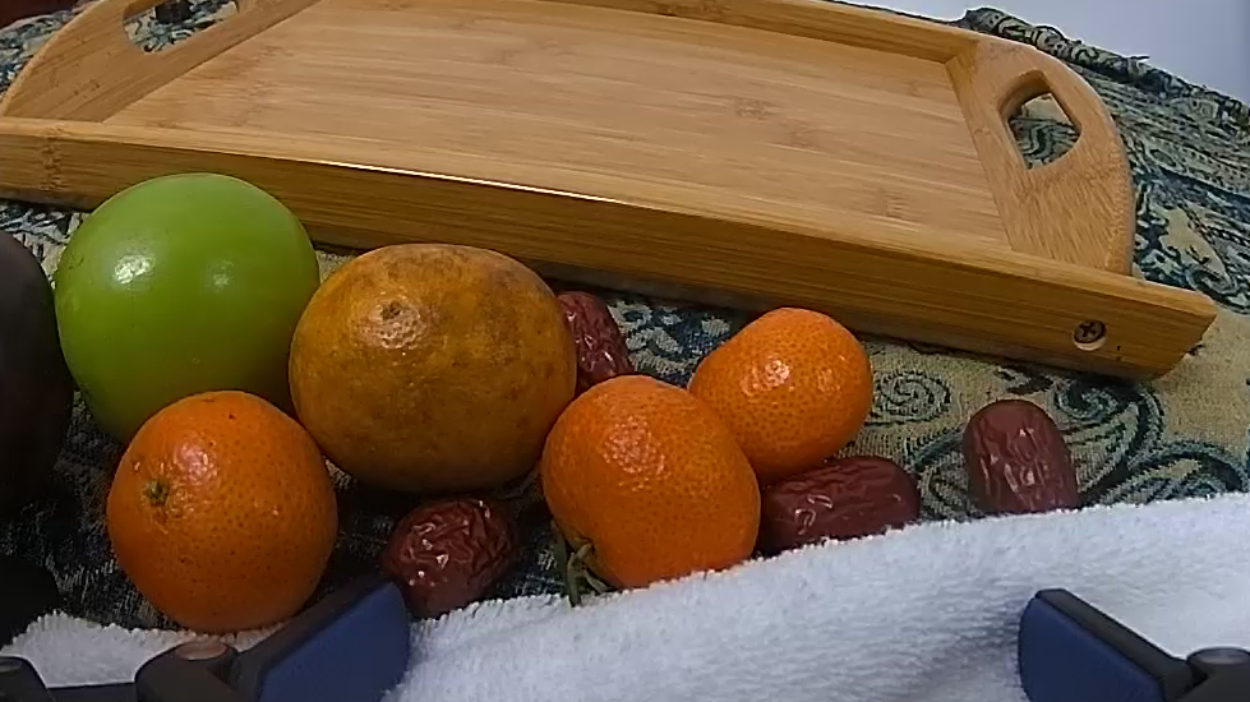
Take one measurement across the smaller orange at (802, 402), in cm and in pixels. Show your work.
Actual size ≈ 3.0 cm
Edge pixels: (744, 328), (839, 448)
Size in the image = √((839 - 744)² + (448 - 328)²) = 153 px
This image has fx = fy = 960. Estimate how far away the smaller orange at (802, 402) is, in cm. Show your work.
Depth = focal length · actual size / size in the image = 960 · 3.0 / 153 = 18.8 cm
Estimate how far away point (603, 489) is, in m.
0.154
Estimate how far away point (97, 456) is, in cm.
17.3
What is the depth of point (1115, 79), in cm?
57.8
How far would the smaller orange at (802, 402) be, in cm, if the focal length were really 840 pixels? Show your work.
Depth = focal length · actual size / size in the image = 840 · 3.0 / 153 = 16.5 cm
